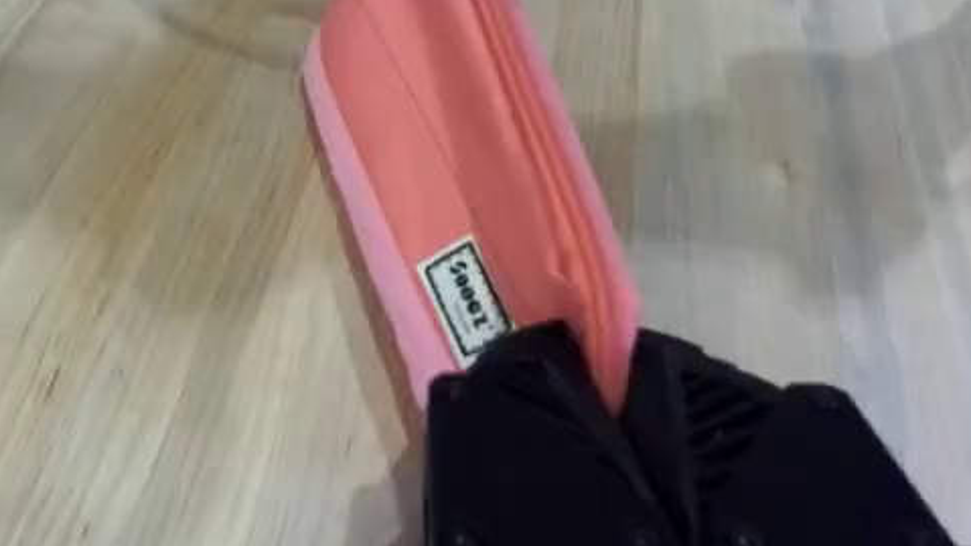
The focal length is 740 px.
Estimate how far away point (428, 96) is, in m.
0.22
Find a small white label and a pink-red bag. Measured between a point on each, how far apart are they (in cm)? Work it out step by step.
Small white label: pixel (469, 309), depth ≈ 20.4 cm
Pink-red bag: pixel (455, 155), depth ≈ 21.1 cm
Offset in the image plane ≈ 4.4 cm
Depth offset = 21.1 − 20.4 = 0.7 cm
Total distance = √(offset in the image plane² + depth offset²) = √(4.4² + 0.7²) = 4.5 cm
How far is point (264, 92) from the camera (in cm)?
32.1
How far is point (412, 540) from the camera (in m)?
0.23
